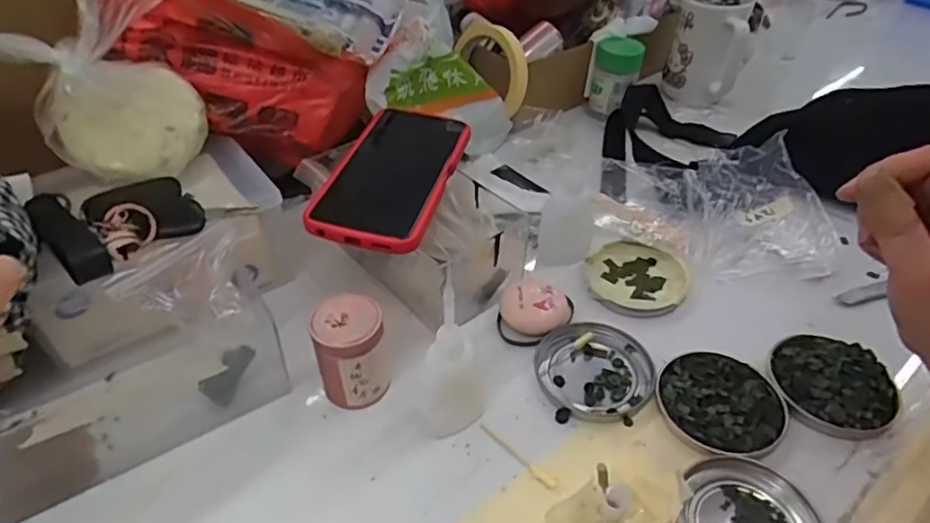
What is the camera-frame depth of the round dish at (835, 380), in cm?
39.8
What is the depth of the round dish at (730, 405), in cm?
38.7
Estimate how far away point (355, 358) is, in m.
0.36
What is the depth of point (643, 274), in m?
0.47
